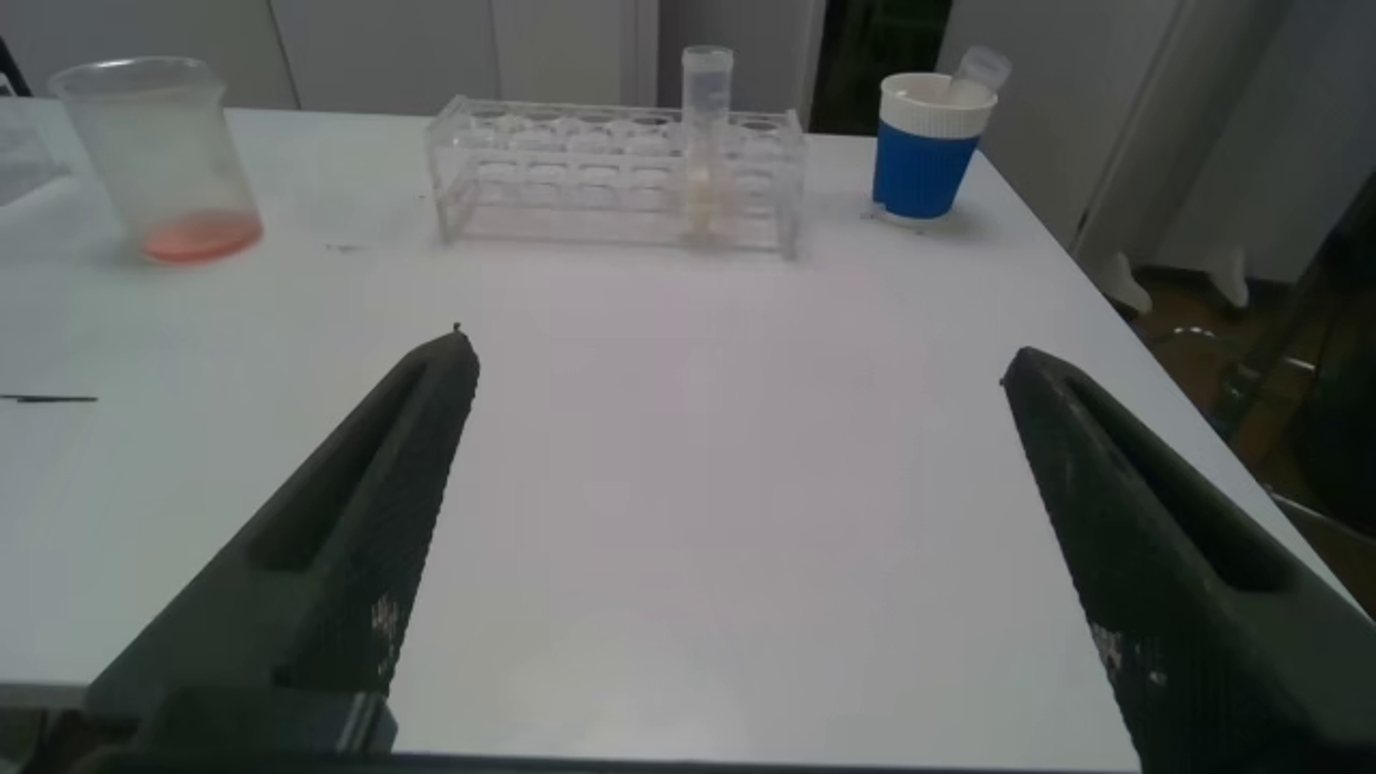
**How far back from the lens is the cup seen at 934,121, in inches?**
around 18.0 inches

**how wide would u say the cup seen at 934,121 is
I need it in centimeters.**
around 6.2 centimeters

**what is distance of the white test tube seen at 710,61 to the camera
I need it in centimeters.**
around 42.0 centimeters

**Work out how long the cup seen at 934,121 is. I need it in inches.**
around 4.0 inches

